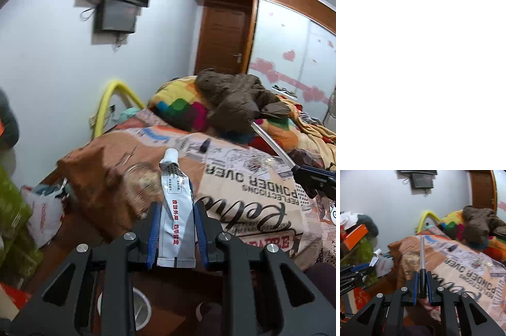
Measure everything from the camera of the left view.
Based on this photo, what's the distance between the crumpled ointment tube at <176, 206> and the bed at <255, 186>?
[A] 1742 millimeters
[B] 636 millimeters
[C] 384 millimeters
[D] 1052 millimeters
[C]
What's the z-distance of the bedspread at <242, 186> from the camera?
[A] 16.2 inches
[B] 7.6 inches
[A]
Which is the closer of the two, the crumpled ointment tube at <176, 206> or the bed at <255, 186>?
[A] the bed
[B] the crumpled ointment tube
[B]
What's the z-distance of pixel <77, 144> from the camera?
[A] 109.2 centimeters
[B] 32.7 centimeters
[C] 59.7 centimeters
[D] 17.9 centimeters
[A]
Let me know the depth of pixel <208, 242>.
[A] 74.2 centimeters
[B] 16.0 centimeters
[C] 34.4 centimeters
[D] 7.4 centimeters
[D]
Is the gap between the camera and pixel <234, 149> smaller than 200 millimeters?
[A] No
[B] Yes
[A]
